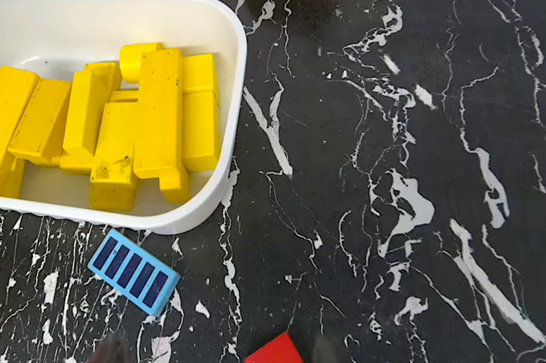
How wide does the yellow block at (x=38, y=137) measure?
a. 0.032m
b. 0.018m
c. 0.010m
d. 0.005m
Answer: a
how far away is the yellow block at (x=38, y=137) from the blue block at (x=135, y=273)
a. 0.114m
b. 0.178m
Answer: a
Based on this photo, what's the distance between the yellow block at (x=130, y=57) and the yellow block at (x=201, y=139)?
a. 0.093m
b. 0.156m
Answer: a
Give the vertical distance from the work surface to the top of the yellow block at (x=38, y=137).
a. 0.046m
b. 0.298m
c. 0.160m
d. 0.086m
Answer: a
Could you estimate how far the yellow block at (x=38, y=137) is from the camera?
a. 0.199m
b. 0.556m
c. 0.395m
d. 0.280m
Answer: d
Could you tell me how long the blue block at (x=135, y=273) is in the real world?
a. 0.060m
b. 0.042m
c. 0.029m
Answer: a
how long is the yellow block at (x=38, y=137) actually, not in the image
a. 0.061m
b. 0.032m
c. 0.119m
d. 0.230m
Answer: a
